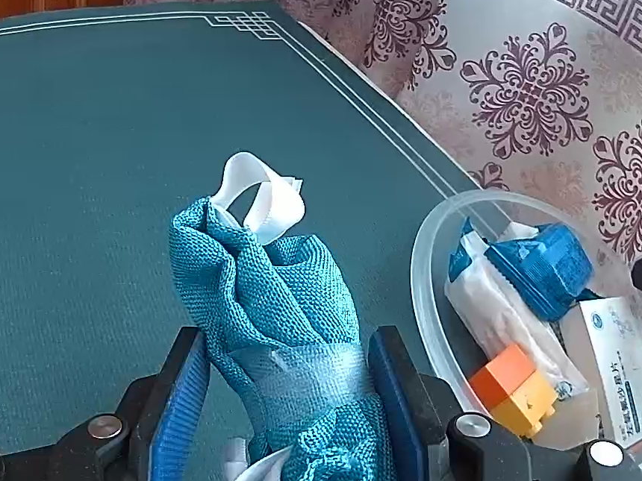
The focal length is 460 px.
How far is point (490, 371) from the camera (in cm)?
18.9
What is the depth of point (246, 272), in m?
0.11
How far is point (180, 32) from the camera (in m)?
0.42
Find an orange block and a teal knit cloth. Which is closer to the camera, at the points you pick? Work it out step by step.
Orange block: pixel (503, 376), depth ≈ 18.8 cm
Teal knit cloth: pixel (283, 294), depth ≈ 10.5 cm
Depths: 10.5 < 18.8
Closer to the camera: teal knit cloth
